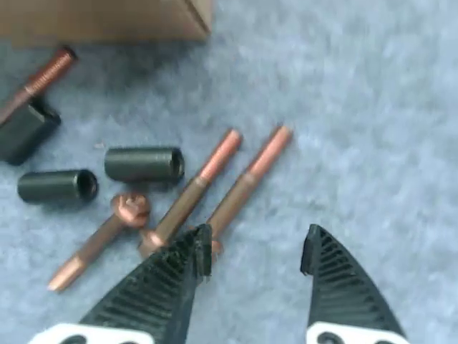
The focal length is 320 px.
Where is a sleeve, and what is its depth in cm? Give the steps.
Location: (144, 164)
Edge pixels: (104, 164), (184, 164)
Apparent span = 184 − 104 = 80 px
Real span ≈ 3.7 cm
Distance = focal length × real span ÷ apparent span = 320 × 3.7 ÷ 80 = 14.8 cm
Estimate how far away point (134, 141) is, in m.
0.166
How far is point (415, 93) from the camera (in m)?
0.140
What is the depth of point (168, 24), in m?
0.139
